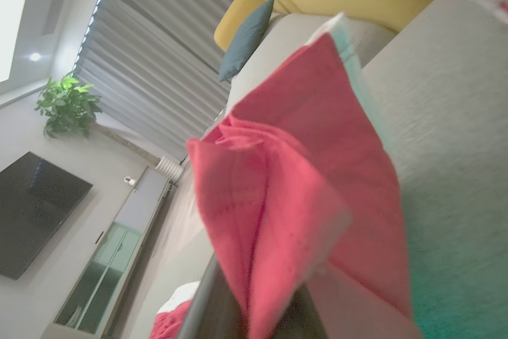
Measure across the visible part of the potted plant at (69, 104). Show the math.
Physical span ~ 73.6 cm
Endpoints: (51, 137), (80, 85)
Span in pixels = sqrt((80 - 51)**2 + (137 - 85)**2) = 60 px
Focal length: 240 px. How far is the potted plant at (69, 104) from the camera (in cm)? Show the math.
Depth = focal length * physical span / span in pixels = 240 * 73.6 / 60 = 294.4 cm
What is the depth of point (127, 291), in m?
2.21
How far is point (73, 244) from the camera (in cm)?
221.2
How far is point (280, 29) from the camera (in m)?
1.10
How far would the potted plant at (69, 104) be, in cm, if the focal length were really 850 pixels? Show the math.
Depth = focal length * physical span / span in pixels = 850 * 73.6 / 60 = 1042.7 cm
